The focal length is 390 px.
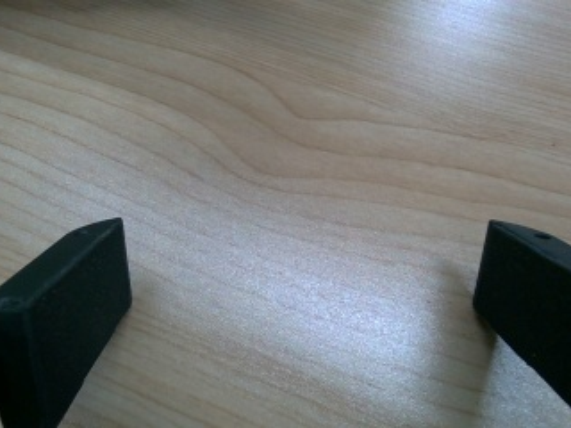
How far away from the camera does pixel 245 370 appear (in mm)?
122

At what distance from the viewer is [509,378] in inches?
4.85

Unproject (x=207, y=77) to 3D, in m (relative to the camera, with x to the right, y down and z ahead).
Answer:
(-0.035, -0.061, 0.171)

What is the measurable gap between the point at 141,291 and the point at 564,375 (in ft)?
0.385

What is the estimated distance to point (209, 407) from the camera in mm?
118

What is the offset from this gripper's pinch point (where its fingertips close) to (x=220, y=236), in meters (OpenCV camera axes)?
(-0.027, 0.001, 0.028)

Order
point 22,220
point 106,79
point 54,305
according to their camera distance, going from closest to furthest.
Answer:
point 54,305 < point 22,220 < point 106,79

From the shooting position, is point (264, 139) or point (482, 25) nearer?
point (264, 139)

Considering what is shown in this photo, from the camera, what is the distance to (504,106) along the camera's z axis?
171 mm

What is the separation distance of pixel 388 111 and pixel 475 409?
4.43 inches

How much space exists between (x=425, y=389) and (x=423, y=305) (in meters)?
0.026

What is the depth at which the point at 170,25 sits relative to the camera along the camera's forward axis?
192mm

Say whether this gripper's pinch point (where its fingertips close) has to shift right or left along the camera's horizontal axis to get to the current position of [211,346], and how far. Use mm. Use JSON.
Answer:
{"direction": "left", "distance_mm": 28}

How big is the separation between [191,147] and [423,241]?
0.095 metres

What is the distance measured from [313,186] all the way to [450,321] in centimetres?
6.6

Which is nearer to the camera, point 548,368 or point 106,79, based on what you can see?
point 548,368

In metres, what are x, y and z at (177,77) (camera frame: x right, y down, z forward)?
(-0.048, -0.061, 0.171)

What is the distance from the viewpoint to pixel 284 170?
0.150 meters

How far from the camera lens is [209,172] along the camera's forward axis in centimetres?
14.9

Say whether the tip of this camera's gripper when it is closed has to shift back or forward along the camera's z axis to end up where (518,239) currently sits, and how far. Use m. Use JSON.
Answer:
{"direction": "back", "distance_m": 0.023}

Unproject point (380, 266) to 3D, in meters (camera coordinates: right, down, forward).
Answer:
(0.033, 0.018, 0.137)

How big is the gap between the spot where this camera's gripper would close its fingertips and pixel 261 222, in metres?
0.032

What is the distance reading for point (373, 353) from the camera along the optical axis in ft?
0.411

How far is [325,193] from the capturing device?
14.7 cm

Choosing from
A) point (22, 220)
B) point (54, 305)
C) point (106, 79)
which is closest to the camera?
point (54, 305)

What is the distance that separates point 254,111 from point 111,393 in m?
0.116

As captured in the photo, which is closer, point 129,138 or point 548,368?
point 548,368
